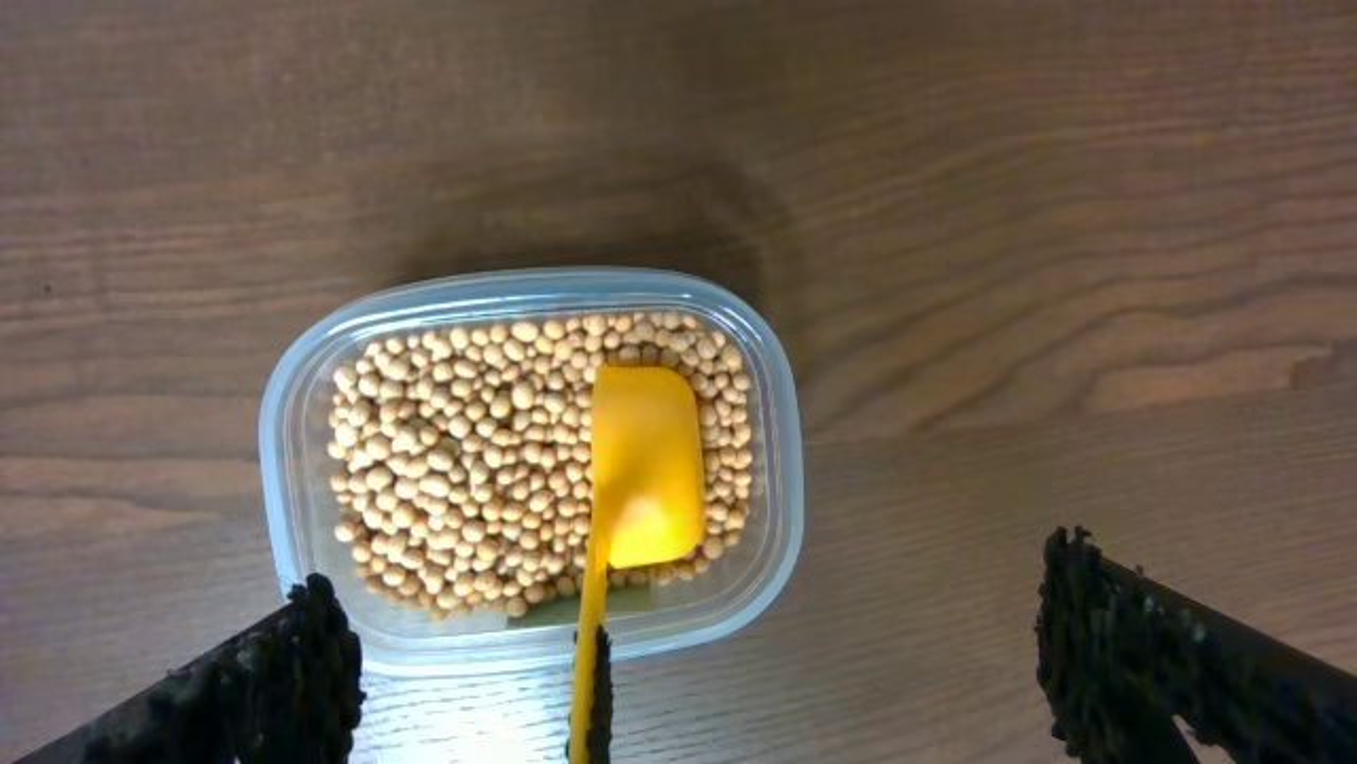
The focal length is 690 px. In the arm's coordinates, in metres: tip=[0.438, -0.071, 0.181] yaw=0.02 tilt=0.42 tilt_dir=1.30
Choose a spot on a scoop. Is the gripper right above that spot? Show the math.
Scoop: at (647, 436)
Where the gripper would land: (626, 486)
Error right in the picture ≈ 0.006 m
Error up in the picture ≈ 0.014 m
Picture right, in the arm's axes = (cos(yaw), sin(yaw)) = (cos(0.02), sin(0.02)) = (1.000, 0.020)
Picture up, in the arm's axes = (-sin(yaw), cos(yaw)) = (-0.020, 1.000)
Move = error right × picture right + error up × picture up = 0.006 × (1.000, 0.020) + 0.014 × (-0.020, 1.000) = (0.006, 0.014) m
Target = tip + move = (0.438, -0.071) + (0.006, 0.014) = (0.444, -0.057) m
Distance to move = √(0.006² + 0.014²) = 0.015 m
Lined up (within 0.02 m)? 0.015 < 0.02, so yes
